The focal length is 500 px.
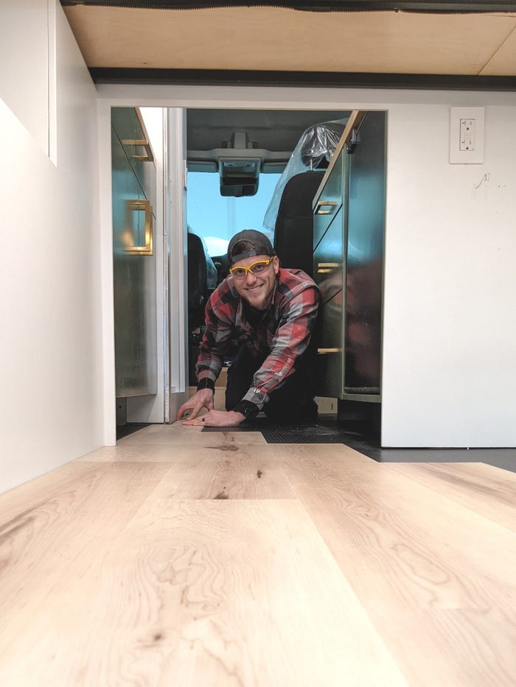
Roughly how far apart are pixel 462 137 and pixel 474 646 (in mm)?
1482

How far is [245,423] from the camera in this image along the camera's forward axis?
221 centimetres

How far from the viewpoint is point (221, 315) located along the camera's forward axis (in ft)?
8.18

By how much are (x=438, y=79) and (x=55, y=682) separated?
1.70m

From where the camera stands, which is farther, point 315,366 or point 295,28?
point 315,366

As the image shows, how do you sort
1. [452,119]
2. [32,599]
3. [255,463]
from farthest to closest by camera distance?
[452,119] → [255,463] → [32,599]

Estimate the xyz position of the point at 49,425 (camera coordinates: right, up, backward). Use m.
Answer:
(-0.44, -0.18, -1.07)

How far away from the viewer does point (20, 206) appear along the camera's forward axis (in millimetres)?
939

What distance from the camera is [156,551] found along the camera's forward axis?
0.60 m

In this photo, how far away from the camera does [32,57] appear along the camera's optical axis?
1.11 metres

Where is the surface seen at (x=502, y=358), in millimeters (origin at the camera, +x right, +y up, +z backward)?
(746, -47, -1528)

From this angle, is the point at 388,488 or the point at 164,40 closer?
the point at 388,488

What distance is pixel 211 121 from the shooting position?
477 cm

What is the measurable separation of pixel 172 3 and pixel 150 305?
1.26 meters

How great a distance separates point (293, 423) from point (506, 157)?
138 cm

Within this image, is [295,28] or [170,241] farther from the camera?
[170,241]

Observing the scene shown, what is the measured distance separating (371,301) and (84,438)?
1.02m

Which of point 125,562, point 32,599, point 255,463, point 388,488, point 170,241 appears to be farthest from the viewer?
point 170,241

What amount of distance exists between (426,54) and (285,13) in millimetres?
445

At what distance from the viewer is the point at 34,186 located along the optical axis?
1.00 metres

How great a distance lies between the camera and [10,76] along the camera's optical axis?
1103mm

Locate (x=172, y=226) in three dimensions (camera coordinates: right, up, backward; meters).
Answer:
(-0.45, 0.62, -2.64)

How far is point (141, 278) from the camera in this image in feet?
6.75
